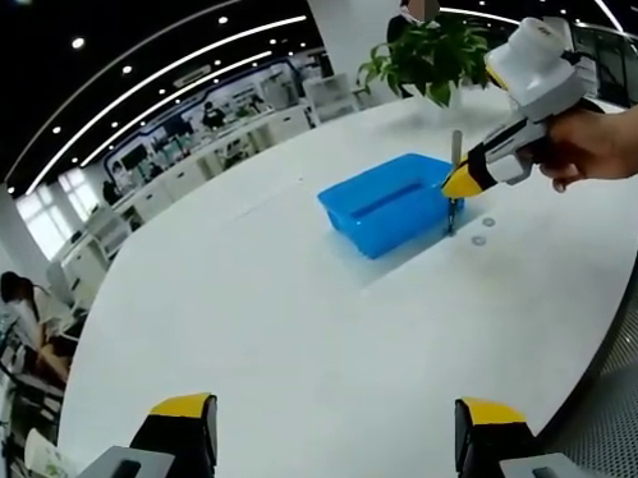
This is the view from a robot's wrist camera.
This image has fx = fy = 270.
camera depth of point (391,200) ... 38.7 cm
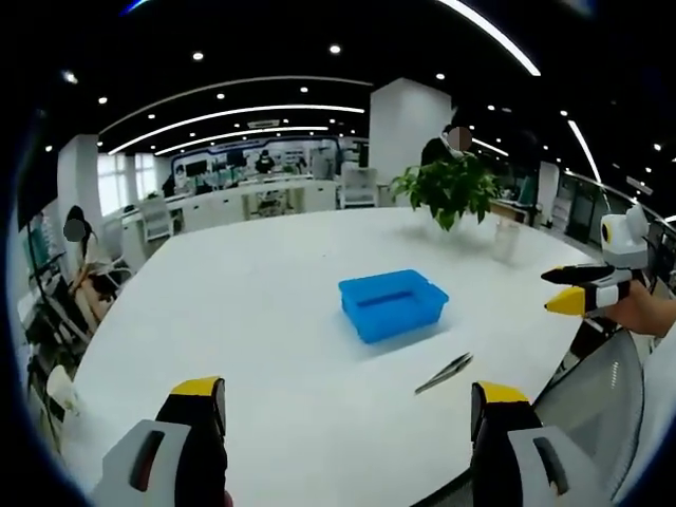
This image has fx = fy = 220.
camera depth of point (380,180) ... 329.7 cm
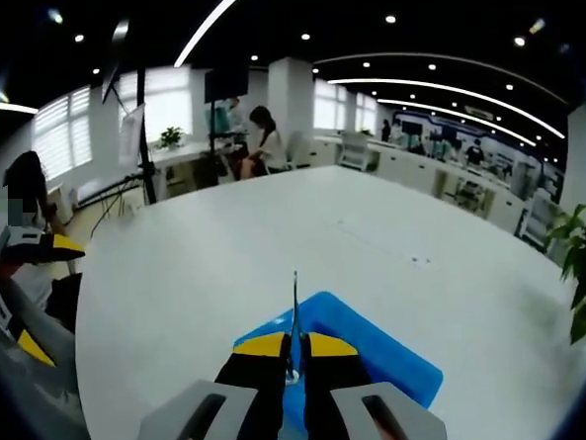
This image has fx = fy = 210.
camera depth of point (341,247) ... 39.9 cm
